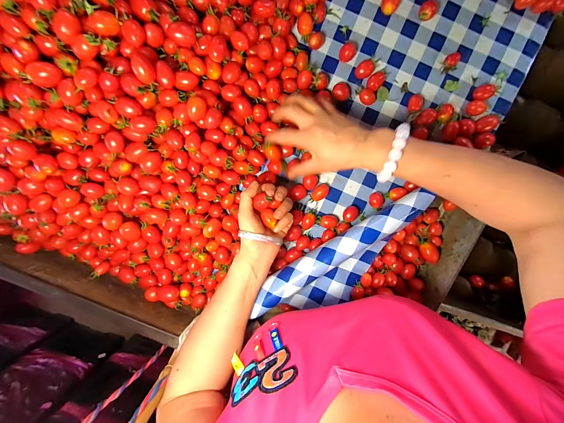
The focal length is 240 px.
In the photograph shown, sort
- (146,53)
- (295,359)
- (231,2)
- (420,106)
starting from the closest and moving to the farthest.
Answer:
(295,359) < (146,53) < (231,2) < (420,106)

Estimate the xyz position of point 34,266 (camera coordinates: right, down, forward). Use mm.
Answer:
(-412, 91, 398)

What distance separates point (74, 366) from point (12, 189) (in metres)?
1.456

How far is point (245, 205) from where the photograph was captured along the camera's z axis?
35.4 centimetres

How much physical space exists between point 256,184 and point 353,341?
9.31 inches

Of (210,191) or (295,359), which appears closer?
(295,359)

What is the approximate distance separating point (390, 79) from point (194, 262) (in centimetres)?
47.0

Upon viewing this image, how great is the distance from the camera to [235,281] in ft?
1.144

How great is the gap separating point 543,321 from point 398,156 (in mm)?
197

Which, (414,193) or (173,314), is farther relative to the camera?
(173,314)

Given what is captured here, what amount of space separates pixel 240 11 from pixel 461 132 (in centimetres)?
39.9

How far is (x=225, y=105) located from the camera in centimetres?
38.3

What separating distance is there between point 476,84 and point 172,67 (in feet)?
1.587

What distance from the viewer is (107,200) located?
38.2cm

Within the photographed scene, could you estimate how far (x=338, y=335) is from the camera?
0.271m

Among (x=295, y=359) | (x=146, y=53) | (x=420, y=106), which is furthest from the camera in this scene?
(x=420, y=106)

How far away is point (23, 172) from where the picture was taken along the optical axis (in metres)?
0.339

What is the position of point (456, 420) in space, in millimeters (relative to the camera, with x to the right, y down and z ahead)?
(126, 151, 174)

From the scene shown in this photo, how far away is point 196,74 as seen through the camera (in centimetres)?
33.1

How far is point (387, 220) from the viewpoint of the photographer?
346 mm

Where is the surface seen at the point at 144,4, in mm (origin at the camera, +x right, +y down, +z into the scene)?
(-170, -256, 298)

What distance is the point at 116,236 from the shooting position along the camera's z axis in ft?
1.292

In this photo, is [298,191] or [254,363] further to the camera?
[298,191]
